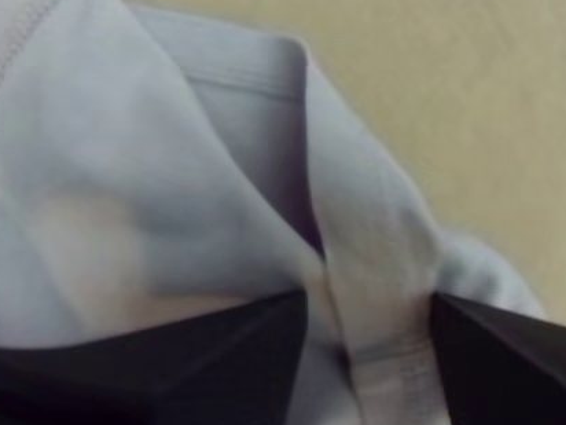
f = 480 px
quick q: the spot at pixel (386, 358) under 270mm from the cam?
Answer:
yes
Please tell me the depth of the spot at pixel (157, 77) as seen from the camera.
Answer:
111mm
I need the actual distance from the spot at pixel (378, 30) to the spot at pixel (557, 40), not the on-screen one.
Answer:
117mm
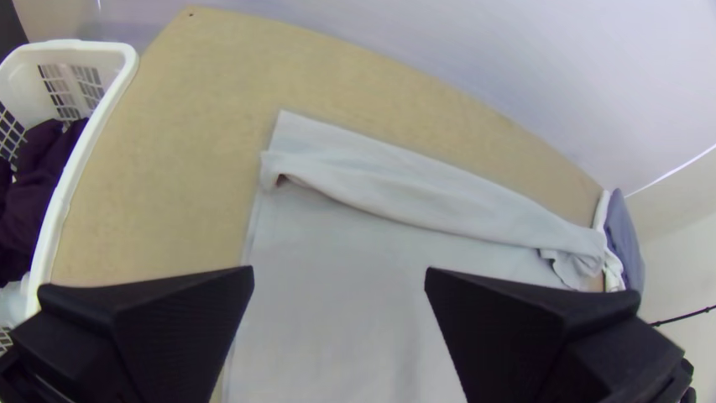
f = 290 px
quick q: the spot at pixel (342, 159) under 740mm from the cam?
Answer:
yes
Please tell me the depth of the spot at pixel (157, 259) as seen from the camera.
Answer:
216mm
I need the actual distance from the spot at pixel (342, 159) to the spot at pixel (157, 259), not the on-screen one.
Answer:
221mm
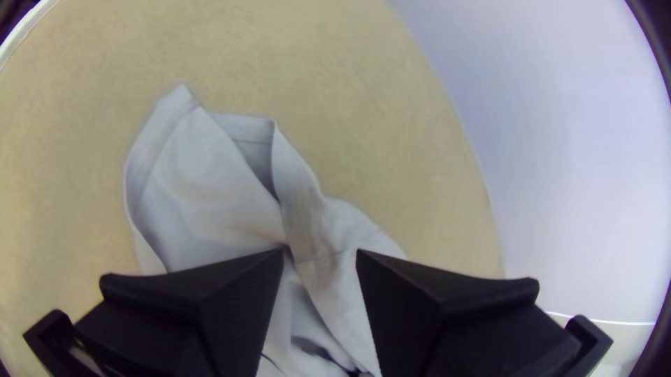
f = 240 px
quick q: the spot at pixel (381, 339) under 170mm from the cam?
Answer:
yes
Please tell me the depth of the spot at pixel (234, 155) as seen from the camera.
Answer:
150mm
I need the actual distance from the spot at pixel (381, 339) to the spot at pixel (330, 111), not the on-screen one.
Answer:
170mm
